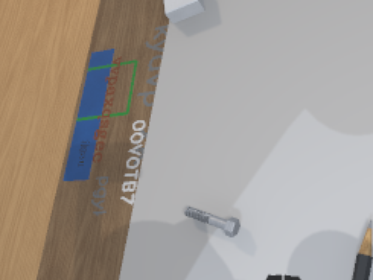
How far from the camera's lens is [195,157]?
13.67 inches

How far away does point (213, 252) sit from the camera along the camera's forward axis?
30.9 cm

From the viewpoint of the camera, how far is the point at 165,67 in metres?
0.401

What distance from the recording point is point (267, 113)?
0.329 m

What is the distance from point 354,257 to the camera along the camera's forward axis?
0.259 metres

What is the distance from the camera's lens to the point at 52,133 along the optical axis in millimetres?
1573

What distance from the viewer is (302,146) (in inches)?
11.96
